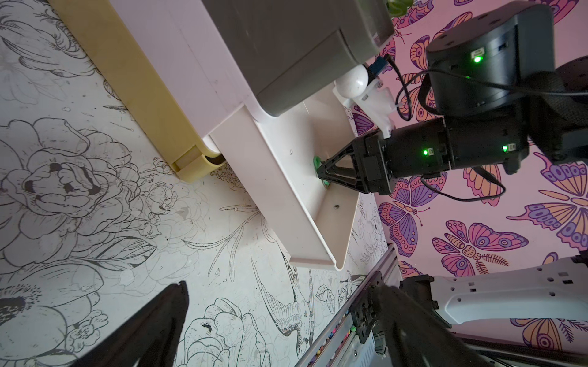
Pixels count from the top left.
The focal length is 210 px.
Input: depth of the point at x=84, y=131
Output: The point at x=84, y=131 sits 17.8 cm from the camera.
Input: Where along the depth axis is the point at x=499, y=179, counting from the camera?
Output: In this image, the depth of the point at x=499, y=179 is roughly 55.0 cm.
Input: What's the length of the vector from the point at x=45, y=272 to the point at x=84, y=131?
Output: A string stretched from the point at x=45, y=272 to the point at x=84, y=131 would measure 10.5 cm.
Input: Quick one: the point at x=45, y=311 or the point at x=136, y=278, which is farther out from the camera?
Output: When the point at x=136, y=278 and the point at x=45, y=311 are compared by camera distance, the farther is the point at x=136, y=278.
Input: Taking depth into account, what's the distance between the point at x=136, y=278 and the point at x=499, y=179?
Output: The distance separating the point at x=136, y=278 and the point at x=499, y=179 is roughly 80.1 cm.
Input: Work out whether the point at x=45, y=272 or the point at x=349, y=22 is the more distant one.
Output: As for the point at x=45, y=272 and the point at x=349, y=22, the farther away is the point at x=45, y=272.
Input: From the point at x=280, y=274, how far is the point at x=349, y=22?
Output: The distance of the point at x=280, y=274 from the point at x=349, y=22 is about 28.8 cm.
